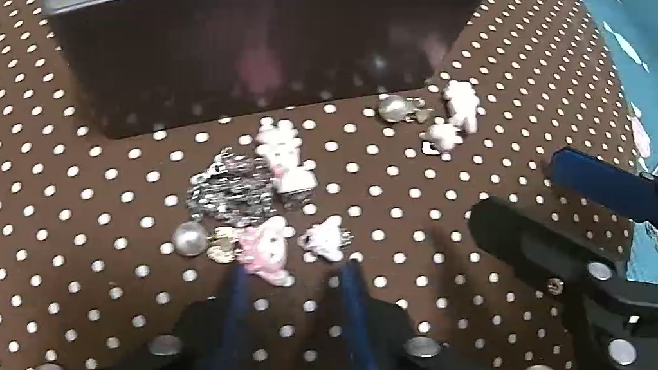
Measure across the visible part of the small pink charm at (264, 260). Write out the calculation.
Real size: about 1.9 cm
Edge pixels: (259, 225), (267, 281)
Size in pixels = sqrt((267 - 259)^2 + (281 - 225)^2) = 57 px
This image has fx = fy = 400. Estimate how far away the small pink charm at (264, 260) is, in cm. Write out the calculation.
Distance = focal length * real size / size in pixels = 400 * 1.9 / 57 = 13.3 cm
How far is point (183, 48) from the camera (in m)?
0.111
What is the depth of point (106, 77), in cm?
11.1
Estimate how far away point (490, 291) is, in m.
0.141
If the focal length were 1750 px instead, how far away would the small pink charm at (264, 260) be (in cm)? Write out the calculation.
Distance = focal length * real size / size in pixels = 1750 * 1.9 / 57 = 58.3 cm
